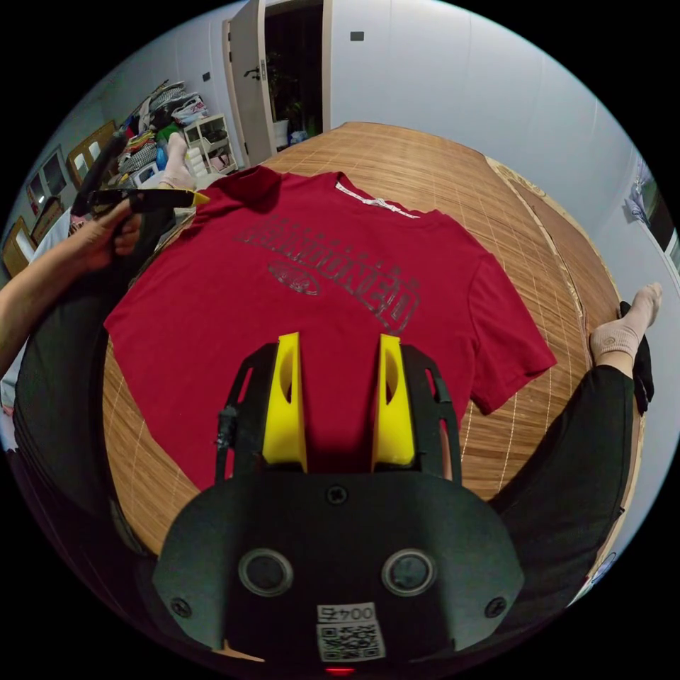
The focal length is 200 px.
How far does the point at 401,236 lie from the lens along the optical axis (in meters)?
0.21

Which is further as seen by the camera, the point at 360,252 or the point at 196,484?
the point at 360,252

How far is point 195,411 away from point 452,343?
0.23 meters

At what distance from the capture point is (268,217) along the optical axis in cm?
22.0

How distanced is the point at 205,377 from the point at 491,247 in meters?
0.39

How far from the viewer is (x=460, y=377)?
0.471 ft

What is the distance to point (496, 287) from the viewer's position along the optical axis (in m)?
0.18

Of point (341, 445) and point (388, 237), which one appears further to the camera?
point (388, 237)

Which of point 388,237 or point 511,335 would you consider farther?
point 388,237

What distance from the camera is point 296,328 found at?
6.36 inches

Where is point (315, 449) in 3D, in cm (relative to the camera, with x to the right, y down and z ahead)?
(-1.8, 7.3, 12.6)

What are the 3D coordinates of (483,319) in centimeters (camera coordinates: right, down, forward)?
(14.1, -2.6, 16.5)

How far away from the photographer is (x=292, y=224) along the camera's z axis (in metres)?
0.21

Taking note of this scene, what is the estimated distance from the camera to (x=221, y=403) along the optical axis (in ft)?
0.45

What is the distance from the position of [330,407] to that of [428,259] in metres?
0.18

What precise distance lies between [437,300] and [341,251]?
112 mm

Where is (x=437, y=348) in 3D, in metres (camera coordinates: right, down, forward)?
(0.081, 0.003, 0.156)

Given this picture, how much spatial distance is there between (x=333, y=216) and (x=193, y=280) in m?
0.19

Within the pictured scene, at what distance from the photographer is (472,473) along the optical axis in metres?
0.12

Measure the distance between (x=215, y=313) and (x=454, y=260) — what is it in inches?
10.38

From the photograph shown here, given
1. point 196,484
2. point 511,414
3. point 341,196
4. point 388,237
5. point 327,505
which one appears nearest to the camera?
point 327,505

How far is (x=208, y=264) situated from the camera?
7.42 inches

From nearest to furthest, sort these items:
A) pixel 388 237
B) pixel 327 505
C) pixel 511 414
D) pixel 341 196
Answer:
pixel 327 505 < pixel 511 414 < pixel 388 237 < pixel 341 196
